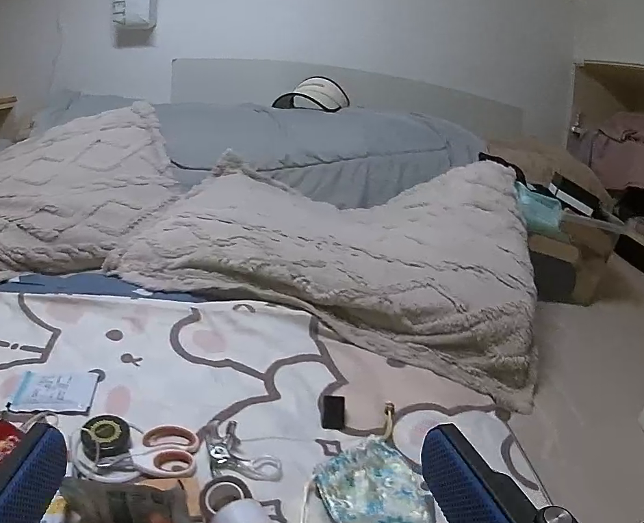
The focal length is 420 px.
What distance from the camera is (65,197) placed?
2.243 ft

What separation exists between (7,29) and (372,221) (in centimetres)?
133.8

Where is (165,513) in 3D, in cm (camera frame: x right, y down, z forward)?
(-10.5, 17.7, 24.4)

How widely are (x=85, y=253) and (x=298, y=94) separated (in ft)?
2.05

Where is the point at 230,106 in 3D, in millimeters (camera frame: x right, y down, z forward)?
(-215, -390, 990)

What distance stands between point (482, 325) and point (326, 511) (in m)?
0.30

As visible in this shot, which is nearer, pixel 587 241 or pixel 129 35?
pixel 587 241

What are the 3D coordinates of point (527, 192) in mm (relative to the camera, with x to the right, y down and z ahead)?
(401, -139, 742)

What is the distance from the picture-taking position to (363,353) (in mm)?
524

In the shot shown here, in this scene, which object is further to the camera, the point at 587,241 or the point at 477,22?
the point at 477,22

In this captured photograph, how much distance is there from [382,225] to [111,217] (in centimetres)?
48.9

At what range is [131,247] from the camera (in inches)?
25.81

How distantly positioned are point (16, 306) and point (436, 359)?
0.59m

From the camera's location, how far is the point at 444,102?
1.28m

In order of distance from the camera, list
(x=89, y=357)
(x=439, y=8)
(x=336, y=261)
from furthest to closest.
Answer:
(x=439, y=8)
(x=336, y=261)
(x=89, y=357)

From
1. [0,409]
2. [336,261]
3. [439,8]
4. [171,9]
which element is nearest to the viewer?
[0,409]

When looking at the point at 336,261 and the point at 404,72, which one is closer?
the point at 336,261

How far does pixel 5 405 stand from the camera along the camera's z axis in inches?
13.54

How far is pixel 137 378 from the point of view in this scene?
42.3cm

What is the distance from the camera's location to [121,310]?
0.53 metres

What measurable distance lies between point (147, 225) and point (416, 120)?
70.4cm

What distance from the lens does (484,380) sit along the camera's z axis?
497mm

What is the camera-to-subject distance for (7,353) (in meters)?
0.42
